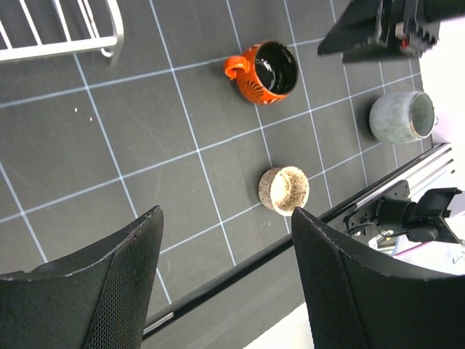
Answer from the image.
<question>Would you agree or disagree with calling it a mistake to say the cup is right of the gripper from the camera's view?
[A] disagree [B] agree</question>
<answer>[A] disagree</answer>
<question>From the camera's view, which way would the cup have to be slid to move it away from the gripper, left or right?
[A] left [B] right</question>
<answer>[B] right</answer>
